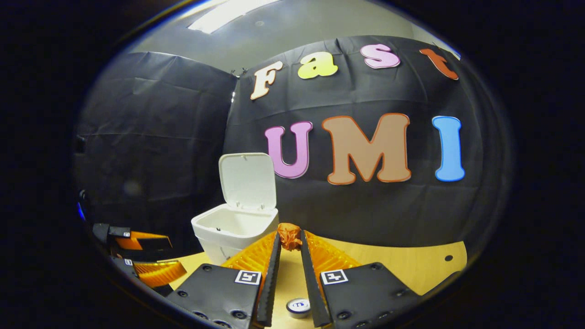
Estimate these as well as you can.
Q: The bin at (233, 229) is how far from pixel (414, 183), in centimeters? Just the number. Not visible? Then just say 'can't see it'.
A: 65.2
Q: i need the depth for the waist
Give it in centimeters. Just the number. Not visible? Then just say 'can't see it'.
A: can't see it
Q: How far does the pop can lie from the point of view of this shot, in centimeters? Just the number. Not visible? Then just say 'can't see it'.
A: can't see it
